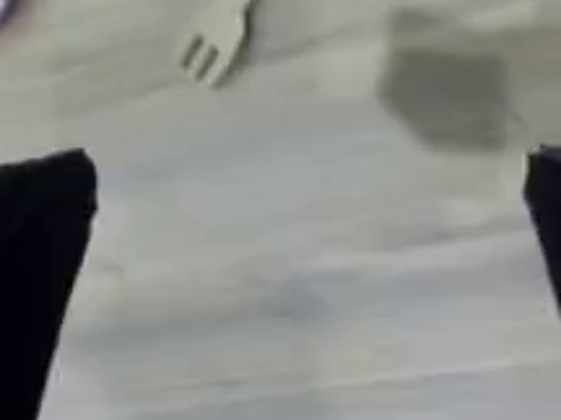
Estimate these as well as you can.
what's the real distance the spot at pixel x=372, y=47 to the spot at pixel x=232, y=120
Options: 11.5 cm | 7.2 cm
7.2 cm
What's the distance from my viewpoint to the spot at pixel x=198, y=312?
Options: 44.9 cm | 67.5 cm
44.9 cm
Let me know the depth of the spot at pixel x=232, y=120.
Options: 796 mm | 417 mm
417 mm
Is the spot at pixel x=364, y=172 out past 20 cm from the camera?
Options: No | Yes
Yes
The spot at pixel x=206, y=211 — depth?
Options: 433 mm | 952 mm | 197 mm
433 mm
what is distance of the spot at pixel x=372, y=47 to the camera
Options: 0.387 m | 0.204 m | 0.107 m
0.387 m
